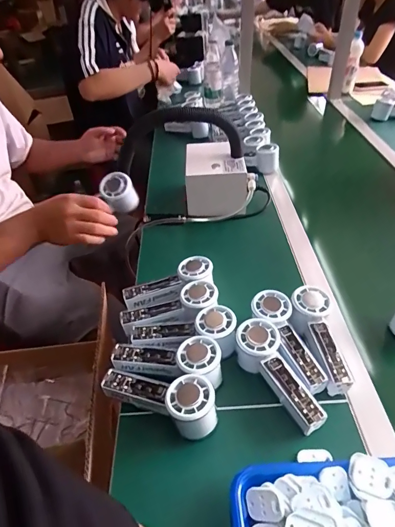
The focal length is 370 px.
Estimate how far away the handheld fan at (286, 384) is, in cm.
49.1
